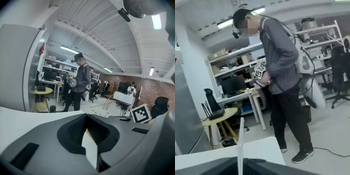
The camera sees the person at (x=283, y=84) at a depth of 98 centimetres.
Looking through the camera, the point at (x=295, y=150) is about 140 centimetres away.
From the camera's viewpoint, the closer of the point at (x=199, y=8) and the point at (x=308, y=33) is the point at (x=199, y=8).
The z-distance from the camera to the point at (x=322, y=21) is 399 centimetres.
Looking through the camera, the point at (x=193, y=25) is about 274 centimetres away.
